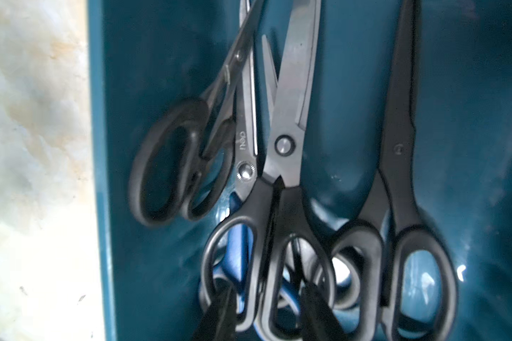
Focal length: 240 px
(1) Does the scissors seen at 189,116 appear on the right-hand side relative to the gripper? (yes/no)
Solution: no
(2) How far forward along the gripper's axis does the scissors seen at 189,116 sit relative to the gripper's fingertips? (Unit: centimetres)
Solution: 2.9
